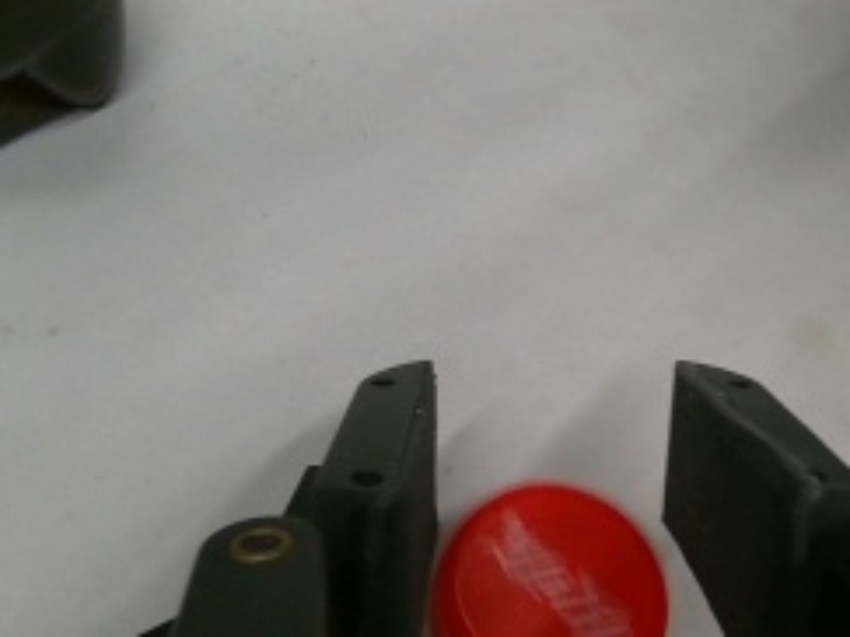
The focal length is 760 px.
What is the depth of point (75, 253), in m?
0.12
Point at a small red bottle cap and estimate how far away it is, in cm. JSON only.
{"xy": [550, 607], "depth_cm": 8.2}
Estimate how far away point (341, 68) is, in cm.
14.3
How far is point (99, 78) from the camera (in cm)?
12.4
